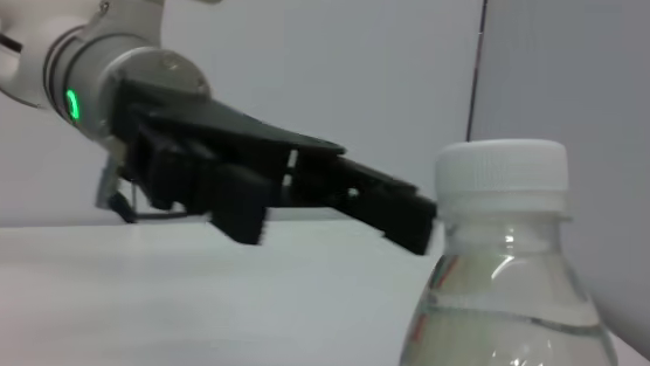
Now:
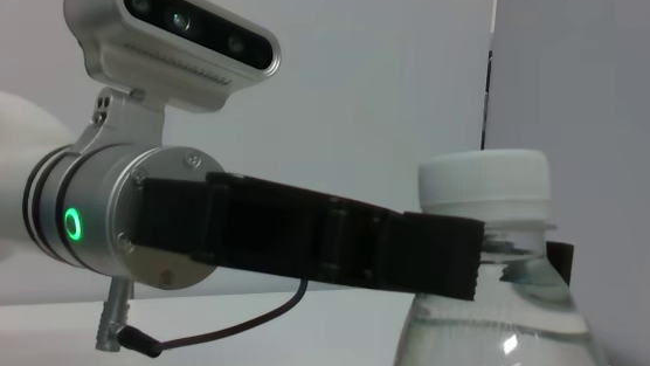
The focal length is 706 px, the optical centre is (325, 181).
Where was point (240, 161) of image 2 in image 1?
[242, 90]
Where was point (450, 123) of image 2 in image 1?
[449, 55]
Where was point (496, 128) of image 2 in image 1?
[493, 61]
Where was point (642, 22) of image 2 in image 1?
out of view
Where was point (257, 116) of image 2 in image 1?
[259, 46]
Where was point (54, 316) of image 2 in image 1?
[68, 231]
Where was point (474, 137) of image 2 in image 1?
[471, 69]
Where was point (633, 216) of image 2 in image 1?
[610, 158]
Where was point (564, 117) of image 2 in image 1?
[556, 56]
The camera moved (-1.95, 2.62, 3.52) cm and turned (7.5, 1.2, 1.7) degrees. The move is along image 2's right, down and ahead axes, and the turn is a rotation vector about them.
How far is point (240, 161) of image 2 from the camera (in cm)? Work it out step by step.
In image 1: (242, 90)
Lens distortion: small
With the camera's turn undone = (242, 90) rotated by (-7.5, -1.2, -1.7) degrees = (226, 185)
Shift in y = 185 − 161 = 24 px
Pixels from centre = 185 − 181 = 4 px
Depth = (focal length × move down − pixels from centre × move ahead) / shift = (706 × 2.62 − 4 × 3.52) / 24 = (1849.72 − 14.08) / 24 = 1835.64 / 24 = 76.5 cm
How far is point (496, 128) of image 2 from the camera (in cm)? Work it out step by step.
In image 1: (493, 61)
Lens distortion: small
With the camera's turn undone = (493, 61) rotated by (-7.5, -1.2, -1.7) degrees = (473, 150)
Shift in x = 473 − 496 = -23 px
Pixels from centre = 473 − 325 = 148 px
Depth = (focal length × move right − pixels from centre × move ahead) / shift = (706 × (-1.95) − 148 × 3.52) / (-23) = (-1376.7 − 520.96) / (-23) = -1897.66 / (-23) = 82.5 cm
